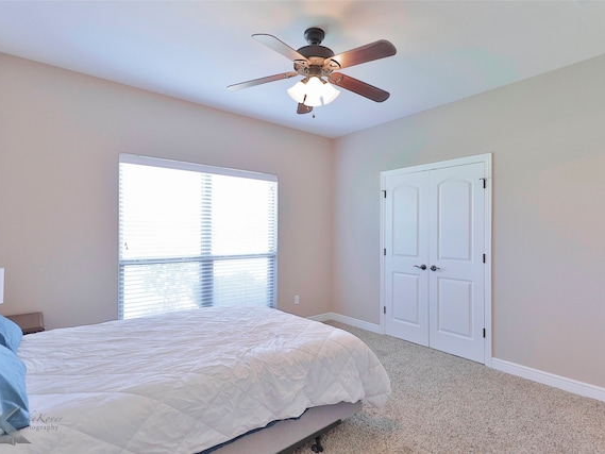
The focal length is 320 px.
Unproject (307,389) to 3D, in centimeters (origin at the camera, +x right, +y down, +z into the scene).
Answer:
(3, 93, 183)

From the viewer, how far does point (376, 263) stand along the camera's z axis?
4.33 metres

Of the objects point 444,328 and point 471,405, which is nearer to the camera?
point 471,405

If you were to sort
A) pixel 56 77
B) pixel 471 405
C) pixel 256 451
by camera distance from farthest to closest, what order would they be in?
pixel 56 77
pixel 471 405
pixel 256 451

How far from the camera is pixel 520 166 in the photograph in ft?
9.80

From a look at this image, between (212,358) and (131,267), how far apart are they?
1990 millimetres

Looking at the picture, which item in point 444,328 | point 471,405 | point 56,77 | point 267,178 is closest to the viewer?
point 471,405

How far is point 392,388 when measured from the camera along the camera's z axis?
2.75 metres

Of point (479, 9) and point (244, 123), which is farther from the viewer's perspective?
point (244, 123)

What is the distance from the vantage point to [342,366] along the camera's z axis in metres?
1.99

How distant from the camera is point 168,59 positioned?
8.93ft

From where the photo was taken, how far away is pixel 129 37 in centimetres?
244

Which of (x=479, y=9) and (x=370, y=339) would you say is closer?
(x=479, y=9)

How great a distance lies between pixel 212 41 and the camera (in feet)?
8.07

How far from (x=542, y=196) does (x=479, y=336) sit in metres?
1.52

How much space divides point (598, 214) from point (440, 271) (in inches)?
59.1

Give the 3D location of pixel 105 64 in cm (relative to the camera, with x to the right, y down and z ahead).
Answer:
(-168, -140, 285)

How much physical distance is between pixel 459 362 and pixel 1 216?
4.37 metres

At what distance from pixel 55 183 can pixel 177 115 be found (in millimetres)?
1324

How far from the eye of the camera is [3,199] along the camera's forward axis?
2.74m

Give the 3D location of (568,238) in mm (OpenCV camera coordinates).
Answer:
(2298, 101, 2668)

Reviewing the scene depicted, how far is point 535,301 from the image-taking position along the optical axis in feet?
9.41

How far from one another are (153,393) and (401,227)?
3.29m
